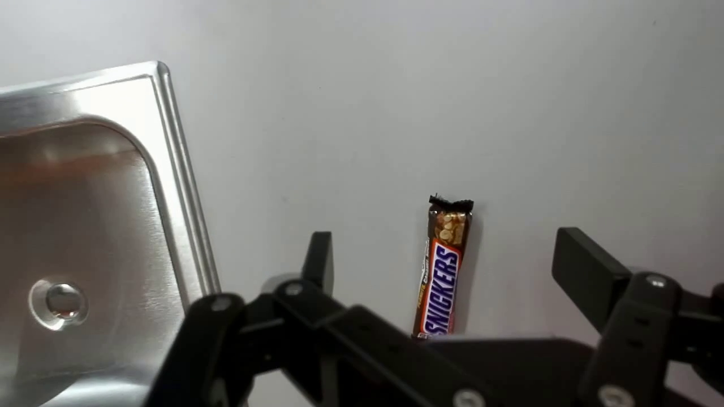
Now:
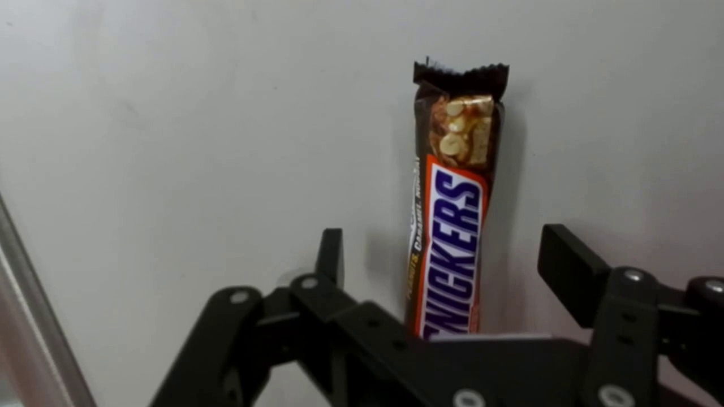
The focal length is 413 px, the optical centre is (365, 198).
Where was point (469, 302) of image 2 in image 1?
[449, 310]
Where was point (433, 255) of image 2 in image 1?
[433, 286]
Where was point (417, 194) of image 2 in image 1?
[427, 255]
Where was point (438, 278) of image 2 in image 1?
[434, 297]
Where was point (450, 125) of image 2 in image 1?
[445, 226]
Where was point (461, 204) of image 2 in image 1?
[448, 262]
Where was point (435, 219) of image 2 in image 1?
[435, 268]
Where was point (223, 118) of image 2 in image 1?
[331, 209]
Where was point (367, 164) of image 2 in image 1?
[402, 236]
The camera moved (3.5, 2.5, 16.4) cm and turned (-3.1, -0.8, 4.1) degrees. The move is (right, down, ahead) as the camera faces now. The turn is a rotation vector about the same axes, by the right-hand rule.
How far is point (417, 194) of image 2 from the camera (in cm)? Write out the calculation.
Same point in image 1: (427, 255)
Lens distortion: small
With the camera's turn undone = (427, 255) rotated by (3.1, 0.8, -4.1) degrees = (436, 228)
Disparity in y = 228 - 194 = 34 px
Pixels from centre = 228 - 198 = 30 px
Depth = (focal length * move down - pixels from centre * move ahead) / disparity = (413 * 2.5 - 30 * 16.4) / 34 = (1032.5 - 492) / 34 = 540.5 / 34 = 15.9 cm
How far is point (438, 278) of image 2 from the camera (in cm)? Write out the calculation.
Same point in image 1: (434, 297)
Lens distortion: small
With the camera's turn undone = (434, 297) rotated by (3.1, 0.8, -4.1) degrees = (445, 269)
Disparity in y = 269 - 278 = -9 px, too small to triangulate
Estimated depth ~ 15.9 cm
